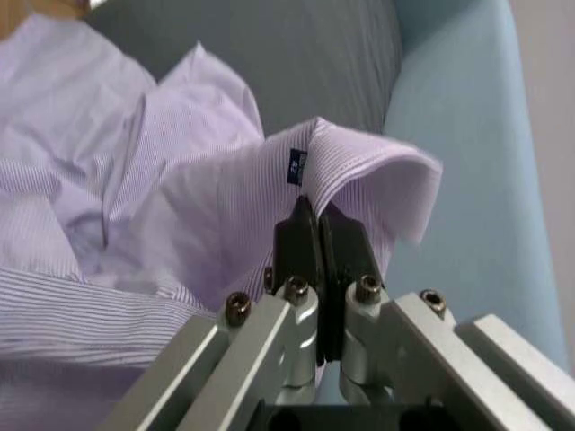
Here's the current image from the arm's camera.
Query: For the spot at 403,251 and the spot at 201,27, how much farther from the camera is the first in cm? Round it.
Result: The spot at 403,251 is 20 cm farther back.
Query: What depth does the camera see the spot at 256,114 at in cm? Round it.
Result: Looks like 46 cm.
Query: Guess how far the spot at 517,321 is from the lens. (in cm) Round it.
Result: Maybe 44 cm.
